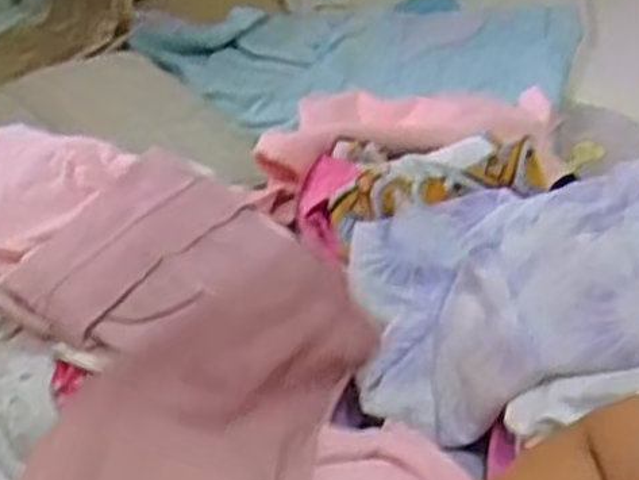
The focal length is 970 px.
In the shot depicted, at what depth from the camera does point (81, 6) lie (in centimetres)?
141.0

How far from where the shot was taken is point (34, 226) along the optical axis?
842mm

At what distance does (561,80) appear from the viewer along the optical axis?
135.9 centimetres

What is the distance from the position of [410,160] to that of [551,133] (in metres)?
0.38

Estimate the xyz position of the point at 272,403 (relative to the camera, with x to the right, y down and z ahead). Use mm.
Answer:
(-33, 117, 681)

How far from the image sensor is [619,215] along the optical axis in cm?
67.8

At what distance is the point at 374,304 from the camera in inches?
29.76

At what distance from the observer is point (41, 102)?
120.8 centimetres

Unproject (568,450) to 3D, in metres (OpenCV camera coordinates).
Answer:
(0.094, 0.080, 0.360)

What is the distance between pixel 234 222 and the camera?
78.5 centimetres

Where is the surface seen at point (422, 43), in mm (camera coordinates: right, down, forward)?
(148, -277, 1423)

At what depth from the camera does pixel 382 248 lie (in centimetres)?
78.3

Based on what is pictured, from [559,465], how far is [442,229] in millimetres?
475

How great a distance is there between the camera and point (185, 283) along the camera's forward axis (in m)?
0.75

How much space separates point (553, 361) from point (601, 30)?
912mm

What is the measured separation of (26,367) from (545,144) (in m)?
0.70
